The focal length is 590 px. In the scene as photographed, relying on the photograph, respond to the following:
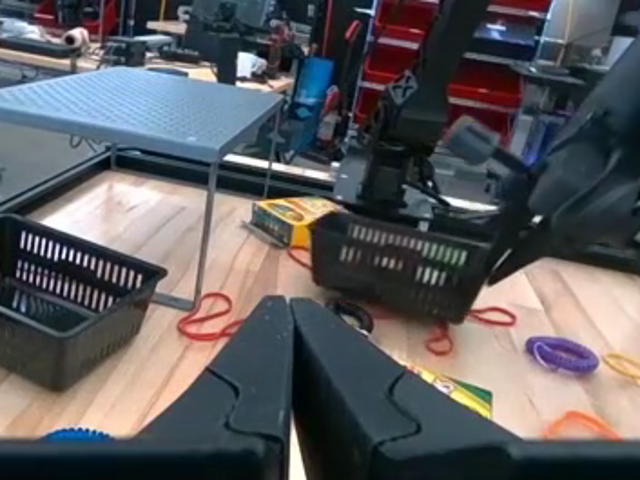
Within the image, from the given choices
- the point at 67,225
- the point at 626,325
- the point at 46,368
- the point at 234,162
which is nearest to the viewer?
the point at 46,368

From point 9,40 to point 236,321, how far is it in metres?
2.12

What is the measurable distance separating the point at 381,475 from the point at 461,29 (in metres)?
0.64

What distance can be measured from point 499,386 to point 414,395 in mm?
419

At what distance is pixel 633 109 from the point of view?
0.40 metres

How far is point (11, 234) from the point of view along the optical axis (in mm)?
440

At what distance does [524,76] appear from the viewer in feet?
12.19

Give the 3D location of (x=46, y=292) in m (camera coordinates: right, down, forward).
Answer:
(-0.215, 0.042, 0.438)

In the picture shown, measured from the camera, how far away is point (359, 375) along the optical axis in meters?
0.07

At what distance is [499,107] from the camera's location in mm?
3912

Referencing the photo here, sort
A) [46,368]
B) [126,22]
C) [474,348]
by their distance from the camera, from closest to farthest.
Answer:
[46,368] → [474,348] → [126,22]

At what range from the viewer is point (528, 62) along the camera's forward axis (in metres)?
3.79

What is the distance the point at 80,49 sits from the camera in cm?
211.1

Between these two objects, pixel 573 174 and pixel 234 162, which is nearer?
pixel 573 174

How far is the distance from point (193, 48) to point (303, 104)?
1098mm

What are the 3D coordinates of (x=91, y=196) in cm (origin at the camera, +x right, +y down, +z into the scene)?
(-26.5, -5.0, 65.2)

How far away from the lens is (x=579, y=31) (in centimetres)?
375.2

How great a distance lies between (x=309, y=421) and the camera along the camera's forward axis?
0.286 feet

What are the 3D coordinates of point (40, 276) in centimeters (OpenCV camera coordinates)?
(-22.1, 2.9, 43.9)

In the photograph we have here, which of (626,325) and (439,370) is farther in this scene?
(626,325)

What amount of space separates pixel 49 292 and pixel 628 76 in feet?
1.42

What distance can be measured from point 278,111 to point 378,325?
0.28 m

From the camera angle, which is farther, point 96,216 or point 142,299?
point 96,216
